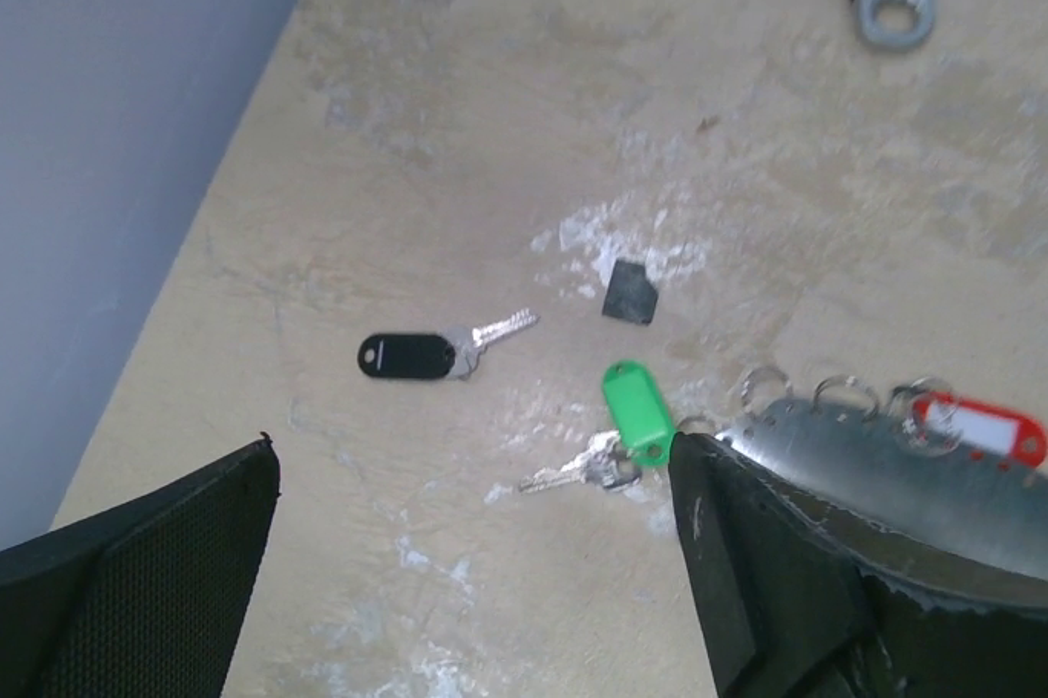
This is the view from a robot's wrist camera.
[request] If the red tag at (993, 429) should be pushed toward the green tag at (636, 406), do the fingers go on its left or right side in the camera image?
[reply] Right
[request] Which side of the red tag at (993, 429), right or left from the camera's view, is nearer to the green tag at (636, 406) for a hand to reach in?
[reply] Left
